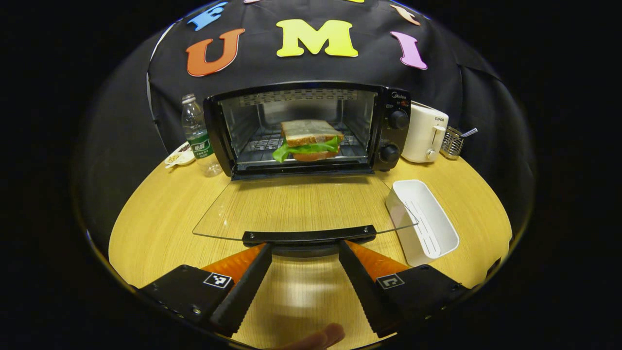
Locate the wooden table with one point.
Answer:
(160,214)

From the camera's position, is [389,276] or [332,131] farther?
[332,131]

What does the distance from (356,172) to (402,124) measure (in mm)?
128

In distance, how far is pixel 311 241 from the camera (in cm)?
14.0

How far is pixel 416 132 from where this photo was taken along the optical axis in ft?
0.85

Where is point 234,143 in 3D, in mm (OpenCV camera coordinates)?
(-136, -75, 258)

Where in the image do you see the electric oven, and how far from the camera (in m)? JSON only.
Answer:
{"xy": [311, 127], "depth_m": 0.265}

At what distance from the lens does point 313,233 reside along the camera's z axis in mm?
149

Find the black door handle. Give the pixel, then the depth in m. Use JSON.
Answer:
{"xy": [310, 236], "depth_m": 0.145}

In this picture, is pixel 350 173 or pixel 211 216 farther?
pixel 350 173

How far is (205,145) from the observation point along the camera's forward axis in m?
0.26

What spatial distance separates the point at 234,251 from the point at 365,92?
345 millimetres

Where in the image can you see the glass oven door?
[301, 206]

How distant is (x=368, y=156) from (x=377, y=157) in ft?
0.06

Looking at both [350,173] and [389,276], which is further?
[350,173]

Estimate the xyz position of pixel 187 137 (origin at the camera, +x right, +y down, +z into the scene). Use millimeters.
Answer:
(-250, -97, 239)

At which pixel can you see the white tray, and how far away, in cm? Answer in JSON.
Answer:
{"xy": [424, 221], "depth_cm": 18.4}

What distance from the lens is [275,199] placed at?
0.25 metres

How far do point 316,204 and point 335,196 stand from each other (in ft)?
0.12

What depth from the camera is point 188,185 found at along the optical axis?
0.28 meters

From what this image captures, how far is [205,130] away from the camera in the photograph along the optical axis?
0.819 ft

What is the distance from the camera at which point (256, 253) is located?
0.386 feet
